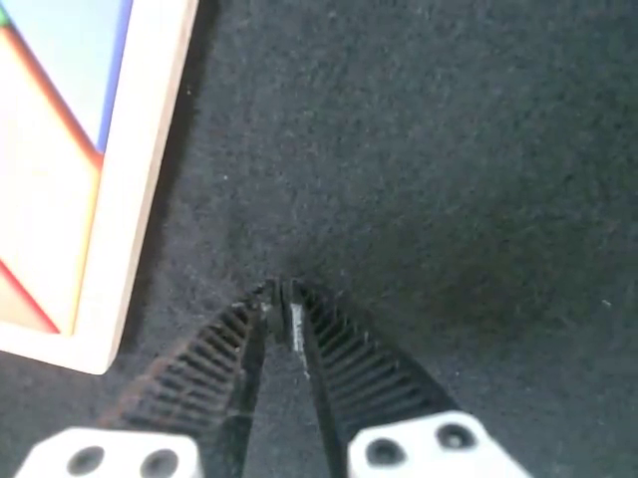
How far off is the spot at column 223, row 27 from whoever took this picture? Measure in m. About 0.100 m from the camera.
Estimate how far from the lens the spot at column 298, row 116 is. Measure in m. Looks like 0.106 m.
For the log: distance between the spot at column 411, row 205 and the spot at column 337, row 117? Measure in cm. ~2.9 cm
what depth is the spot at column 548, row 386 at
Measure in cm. About 13.4 cm.
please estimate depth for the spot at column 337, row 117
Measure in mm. The camera is 106 mm from the spot at column 337, row 117.
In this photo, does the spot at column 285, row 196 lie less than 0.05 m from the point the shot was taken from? no
